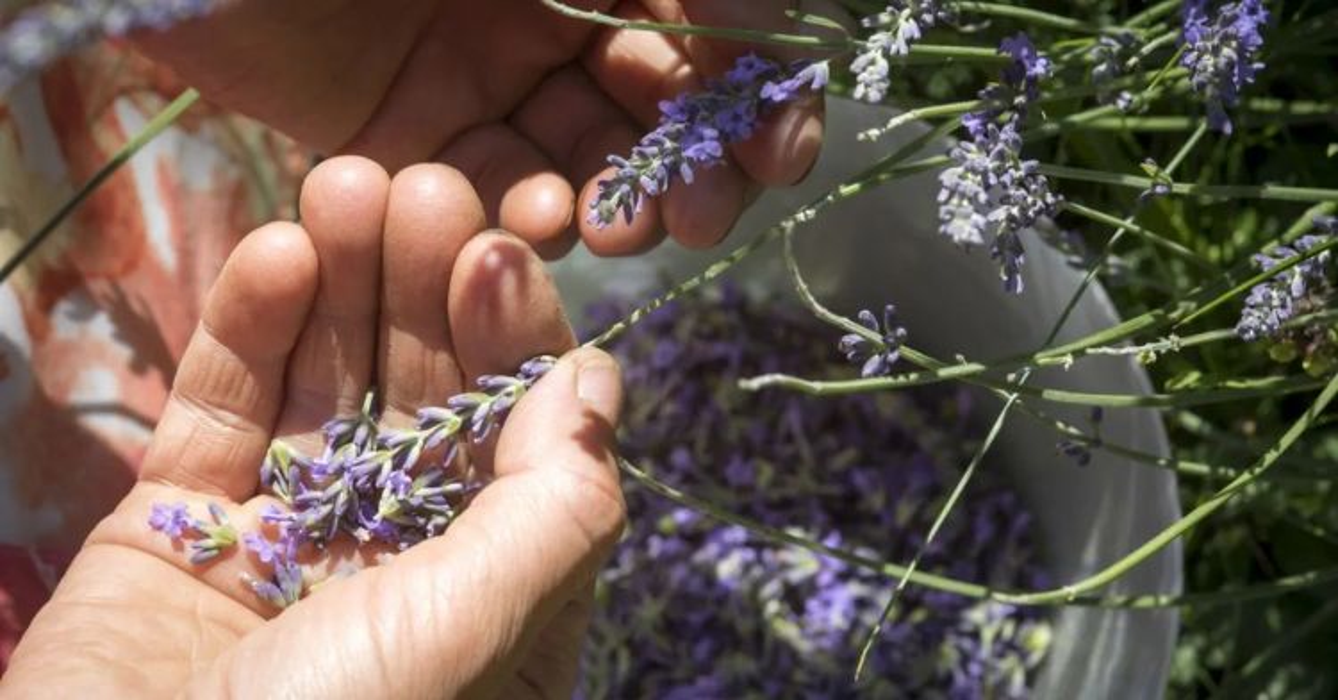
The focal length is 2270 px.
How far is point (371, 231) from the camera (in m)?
0.647
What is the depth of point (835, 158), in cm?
81.9
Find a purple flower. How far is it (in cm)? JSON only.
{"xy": [700, 131], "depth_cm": 56.4}
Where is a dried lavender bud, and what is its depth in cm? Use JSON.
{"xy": [999, 170], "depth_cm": 52.7}
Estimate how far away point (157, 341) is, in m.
0.837
